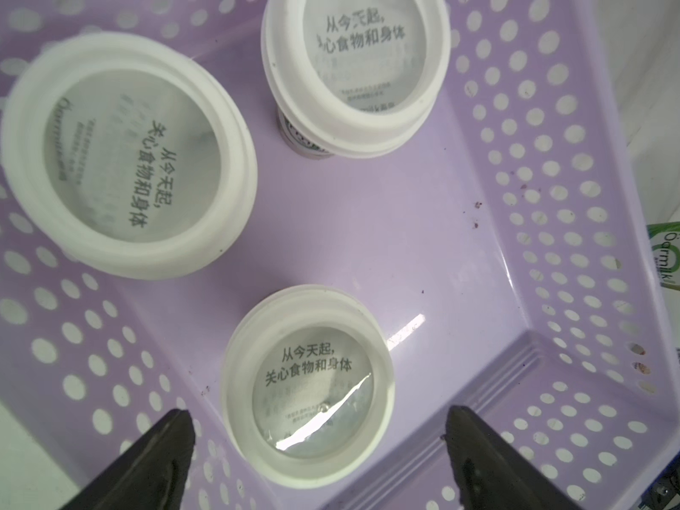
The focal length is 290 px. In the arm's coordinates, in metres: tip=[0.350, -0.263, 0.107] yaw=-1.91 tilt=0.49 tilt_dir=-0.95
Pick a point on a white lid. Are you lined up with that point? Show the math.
White lid: at (307, 385)
Spot straight below the gripper: (300, 398)
Offset right in the picture: about 0.002 m
Offset up in the picture: about 0.005 m
Picture right, in the arm's axes = (cos(yaw), sin(yaw)) = (cos(-1.91), sin(-1.91)) = (-0.333, -0.943)
Picture up, in the arm's axes = (-sin(yaw), cos(yaw)) = (0.943, -0.333)
Move = offset right * picture right + offset up * picture up = 0.002 * (-0.333, -0.943) + 0.005 * (0.943, -0.333) = (0.004, -0.004) m
Target = tip + move = (0.350, -0.263) + (0.004, -0.004) = (0.354, -0.267) m
Length of the move = sqrt(0.004^2 + (-0.004)^2) = 0.006 m
Lined up (within 0.02 m)? 0.006 < 0.02, so yes
